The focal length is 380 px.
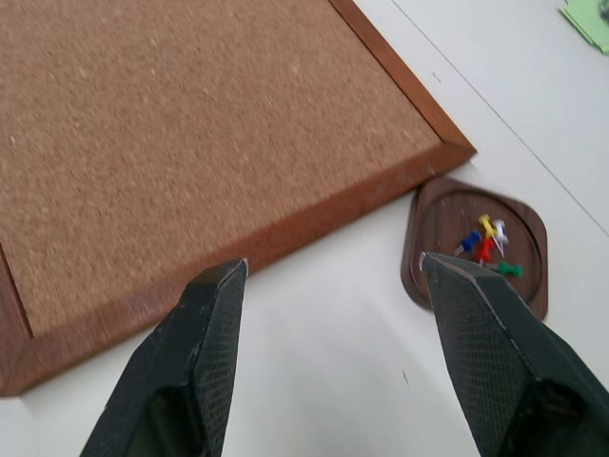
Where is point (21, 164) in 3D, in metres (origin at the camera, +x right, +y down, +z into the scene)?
(-0.150, -0.035, 0.199)

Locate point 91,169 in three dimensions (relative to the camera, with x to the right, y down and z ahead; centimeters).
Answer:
(-11.4, -3.3, 20.4)

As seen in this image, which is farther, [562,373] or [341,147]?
[341,147]

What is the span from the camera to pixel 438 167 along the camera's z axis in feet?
0.795

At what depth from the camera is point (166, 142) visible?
21.8cm

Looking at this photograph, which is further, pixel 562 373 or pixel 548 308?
pixel 548 308

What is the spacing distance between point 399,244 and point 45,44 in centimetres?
25.3

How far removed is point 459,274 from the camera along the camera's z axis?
0.276 ft

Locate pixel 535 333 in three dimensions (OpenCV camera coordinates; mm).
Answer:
(41, 18, 65)

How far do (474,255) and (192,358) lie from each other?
0.204 m

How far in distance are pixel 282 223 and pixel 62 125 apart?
138 millimetres

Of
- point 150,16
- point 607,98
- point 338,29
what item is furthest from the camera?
point 607,98

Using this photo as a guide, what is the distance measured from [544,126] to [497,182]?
0.081 m

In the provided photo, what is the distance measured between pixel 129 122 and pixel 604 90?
15.43 inches

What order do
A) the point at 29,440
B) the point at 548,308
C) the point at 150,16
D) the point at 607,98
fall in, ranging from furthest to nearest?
the point at 607,98
the point at 150,16
the point at 548,308
the point at 29,440

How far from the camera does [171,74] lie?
0.238m

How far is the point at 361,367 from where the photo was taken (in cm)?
19.7

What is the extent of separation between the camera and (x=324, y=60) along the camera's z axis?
26.5 centimetres

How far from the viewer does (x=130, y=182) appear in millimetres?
205

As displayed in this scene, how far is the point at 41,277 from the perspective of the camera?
0.179 meters

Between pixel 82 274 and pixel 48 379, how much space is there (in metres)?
0.048

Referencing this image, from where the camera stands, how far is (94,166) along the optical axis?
0.674ft

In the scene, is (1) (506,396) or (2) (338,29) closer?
(1) (506,396)
